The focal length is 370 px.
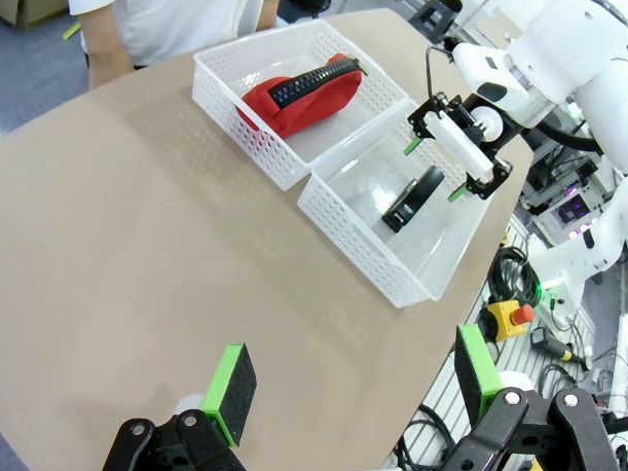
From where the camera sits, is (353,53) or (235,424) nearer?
(235,424)

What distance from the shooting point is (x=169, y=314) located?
35.3 centimetres

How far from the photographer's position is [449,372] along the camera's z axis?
2.084ft

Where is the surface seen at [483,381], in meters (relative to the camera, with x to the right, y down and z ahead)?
(0.049, 0.042, 0.095)

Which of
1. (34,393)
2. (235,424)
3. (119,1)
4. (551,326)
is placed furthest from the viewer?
(551,326)

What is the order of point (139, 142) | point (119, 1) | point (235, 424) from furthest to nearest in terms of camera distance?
1. point (119, 1)
2. point (139, 142)
3. point (235, 424)

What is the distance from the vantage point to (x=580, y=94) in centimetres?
31.3

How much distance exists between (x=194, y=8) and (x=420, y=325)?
63.1 cm

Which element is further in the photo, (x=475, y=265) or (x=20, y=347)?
(x=475, y=265)

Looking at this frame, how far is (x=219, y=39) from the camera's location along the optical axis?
623 millimetres

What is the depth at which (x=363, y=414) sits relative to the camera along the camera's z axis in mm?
391

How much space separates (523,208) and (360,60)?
2.45 m

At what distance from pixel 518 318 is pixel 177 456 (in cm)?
74.4

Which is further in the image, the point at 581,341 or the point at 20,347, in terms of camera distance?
the point at 581,341

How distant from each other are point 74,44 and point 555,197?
324.9cm

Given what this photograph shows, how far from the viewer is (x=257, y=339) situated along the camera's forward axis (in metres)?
0.38

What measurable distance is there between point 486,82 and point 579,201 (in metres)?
2.52

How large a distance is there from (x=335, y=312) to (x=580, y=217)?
2592 millimetres

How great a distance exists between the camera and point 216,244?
410 millimetres

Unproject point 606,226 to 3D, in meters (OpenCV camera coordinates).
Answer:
(0.641, -0.021, 0.638)

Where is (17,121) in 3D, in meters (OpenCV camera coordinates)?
(-1.299, -0.504, 1.212)

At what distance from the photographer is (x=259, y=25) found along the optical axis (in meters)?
0.71

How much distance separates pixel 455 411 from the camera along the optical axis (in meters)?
0.60
